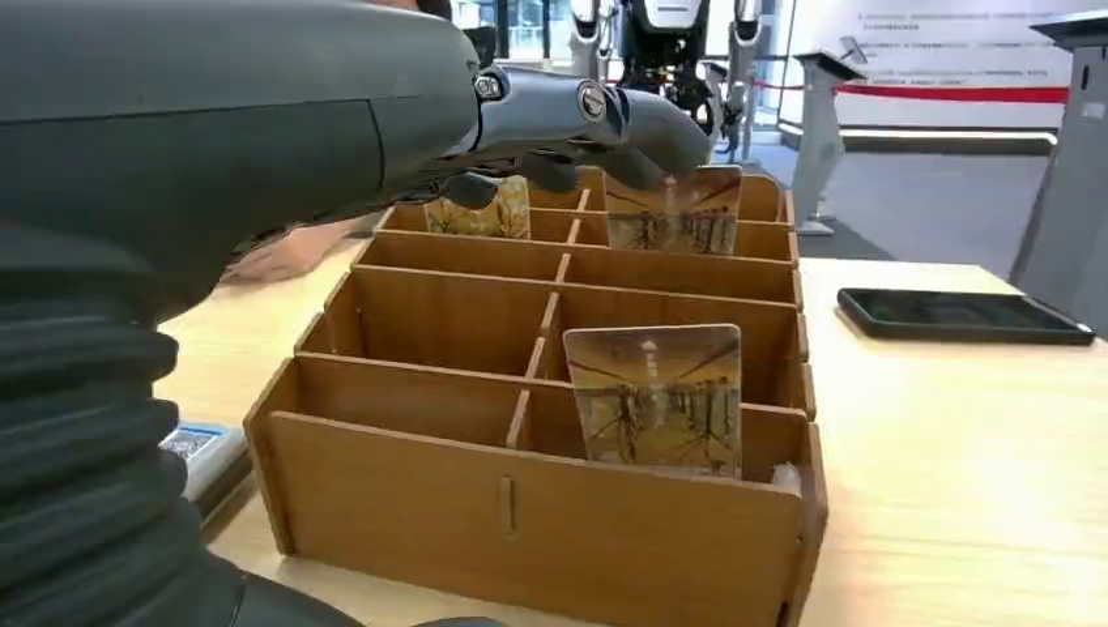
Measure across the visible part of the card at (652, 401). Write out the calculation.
Real span ≈ 5.1 cm
Edge pixels: (575, 401), (740, 401)
Span in pixels = 740 - 575 = 165 px
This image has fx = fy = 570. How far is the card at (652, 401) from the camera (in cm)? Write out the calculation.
Distance from the camera = focal length × real span / span in pixels = 570 × 5.1 / 165 = 17.6 cm
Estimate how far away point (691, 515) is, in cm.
17.5
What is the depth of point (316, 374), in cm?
22.1
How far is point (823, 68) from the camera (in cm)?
313.5
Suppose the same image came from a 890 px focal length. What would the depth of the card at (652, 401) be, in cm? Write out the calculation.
Distance from the camera = focal length × real span / span in pixels = 890 × 5.1 / 165 = 27.5 cm
